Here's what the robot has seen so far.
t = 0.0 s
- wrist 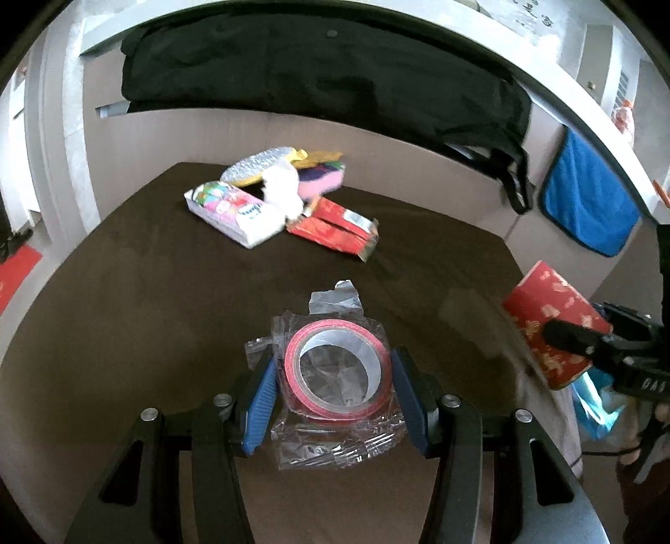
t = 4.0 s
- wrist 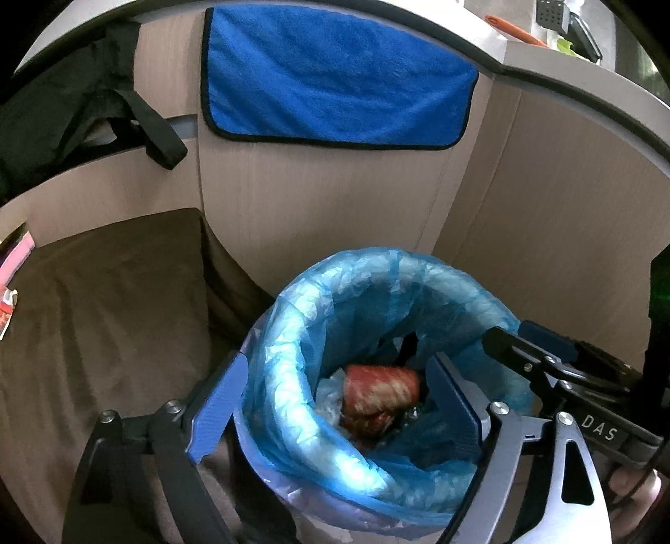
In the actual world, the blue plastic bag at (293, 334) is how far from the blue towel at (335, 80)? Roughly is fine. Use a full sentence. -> From the blue plastic bag at (293, 334) to the blue towel at (335, 80) it is 0.26 m.
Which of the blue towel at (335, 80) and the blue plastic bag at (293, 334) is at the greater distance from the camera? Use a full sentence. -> Out of the blue towel at (335, 80) and the blue plastic bag at (293, 334), the one further from the camera is the blue towel.
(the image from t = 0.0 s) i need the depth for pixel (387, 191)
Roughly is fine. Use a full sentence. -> From the look of it, pixel (387, 191) is 0.37 m from the camera.
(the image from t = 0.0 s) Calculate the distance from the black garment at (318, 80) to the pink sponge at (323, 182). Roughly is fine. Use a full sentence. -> The estimated distance from the pink sponge at (323, 182) to the black garment at (318, 80) is 0.14 m.
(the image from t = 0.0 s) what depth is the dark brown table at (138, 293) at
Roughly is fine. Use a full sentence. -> The distance from the camera to the dark brown table at (138, 293) is 0.17 m.
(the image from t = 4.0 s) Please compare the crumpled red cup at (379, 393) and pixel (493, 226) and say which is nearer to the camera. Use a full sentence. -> Of the crumpled red cup at (379, 393) and pixel (493, 226), the shallower in depth is the crumpled red cup at (379, 393).
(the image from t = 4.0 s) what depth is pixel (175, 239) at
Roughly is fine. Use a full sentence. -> Seen from the camera, pixel (175, 239) lies at a depth of 0.23 m.
